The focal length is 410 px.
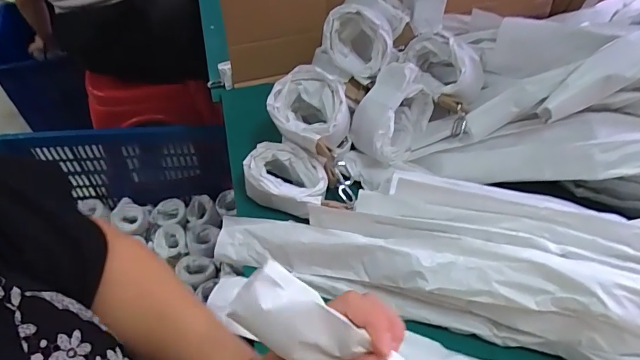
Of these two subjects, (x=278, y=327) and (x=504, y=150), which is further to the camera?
(x=504, y=150)

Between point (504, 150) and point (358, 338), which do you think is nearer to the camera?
point (358, 338)

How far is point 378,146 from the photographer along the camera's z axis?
0.516m

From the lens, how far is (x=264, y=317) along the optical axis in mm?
231

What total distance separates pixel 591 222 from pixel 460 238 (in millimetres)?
123

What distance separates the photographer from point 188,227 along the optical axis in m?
1.235

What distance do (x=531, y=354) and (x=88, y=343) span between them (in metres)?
0.403

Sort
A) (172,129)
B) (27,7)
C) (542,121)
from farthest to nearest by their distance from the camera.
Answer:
(27,7), (172,129), (542,121)

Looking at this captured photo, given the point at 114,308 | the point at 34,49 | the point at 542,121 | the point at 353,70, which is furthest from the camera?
the point at 34,49

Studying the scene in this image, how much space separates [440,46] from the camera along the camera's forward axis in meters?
0.548

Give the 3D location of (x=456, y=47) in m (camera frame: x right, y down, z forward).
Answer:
(0.168, -0.165, 0.516)

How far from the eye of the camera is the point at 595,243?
40.9 centimetres

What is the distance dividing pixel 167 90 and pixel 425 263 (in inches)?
33.85

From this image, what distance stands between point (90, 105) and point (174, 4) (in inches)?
14.89

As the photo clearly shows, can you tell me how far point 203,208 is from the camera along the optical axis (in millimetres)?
1257

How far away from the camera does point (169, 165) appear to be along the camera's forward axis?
1165mm

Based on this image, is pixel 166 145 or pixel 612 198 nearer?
pixel 612 198

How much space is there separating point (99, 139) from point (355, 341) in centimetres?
104.4

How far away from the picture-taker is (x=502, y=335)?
432 mm

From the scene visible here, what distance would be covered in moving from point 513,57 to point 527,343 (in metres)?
0.344

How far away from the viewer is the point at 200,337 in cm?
30.6

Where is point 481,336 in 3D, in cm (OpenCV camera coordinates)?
(16.4, 15.9, 44.2)

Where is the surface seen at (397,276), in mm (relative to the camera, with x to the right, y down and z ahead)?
(78, 98, 431)
